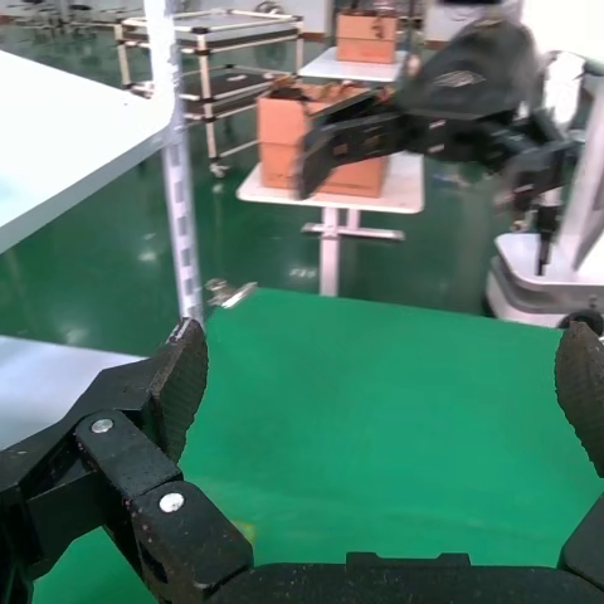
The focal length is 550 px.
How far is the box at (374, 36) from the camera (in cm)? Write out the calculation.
Actual size ≈ 28.2 cm
Opposite edges: (336, 35), (395, 38)
Size in the image = sqrt((395 - 336)^2 + (38 - 35)^2) = 59 px
Distance = focal length * actual size / size in the image = 550 * 28.2 / 59 = 262.9 cm
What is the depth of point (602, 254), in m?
1.967
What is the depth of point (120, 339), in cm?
197.1
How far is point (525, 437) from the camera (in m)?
0.630
